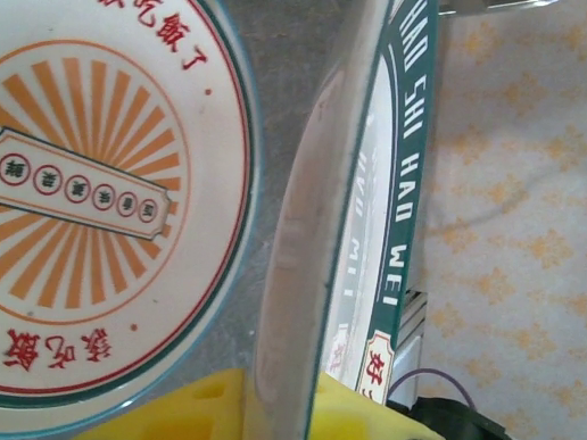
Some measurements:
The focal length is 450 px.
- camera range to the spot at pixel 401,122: 17 cm
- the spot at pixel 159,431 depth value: 7 cm
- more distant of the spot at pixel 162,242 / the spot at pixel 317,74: The spot at pixel 317,74
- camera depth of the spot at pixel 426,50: 15 cm
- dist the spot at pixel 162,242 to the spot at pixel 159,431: 15 cm
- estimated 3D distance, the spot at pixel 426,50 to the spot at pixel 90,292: 16 cm
